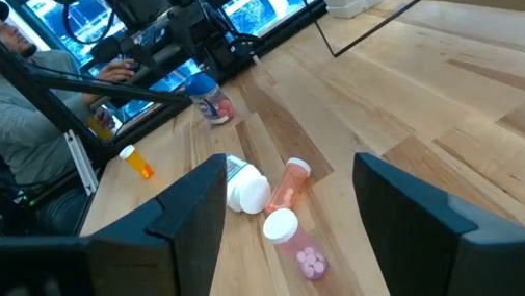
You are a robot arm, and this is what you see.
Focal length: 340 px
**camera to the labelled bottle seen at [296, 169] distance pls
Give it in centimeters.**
35.6 centimeters

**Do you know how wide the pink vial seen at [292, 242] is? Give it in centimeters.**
2.2 centimeters

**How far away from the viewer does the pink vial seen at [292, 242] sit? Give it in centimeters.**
24.7 centimeters

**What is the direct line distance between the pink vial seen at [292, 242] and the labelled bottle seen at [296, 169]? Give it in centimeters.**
11.5 centimeters

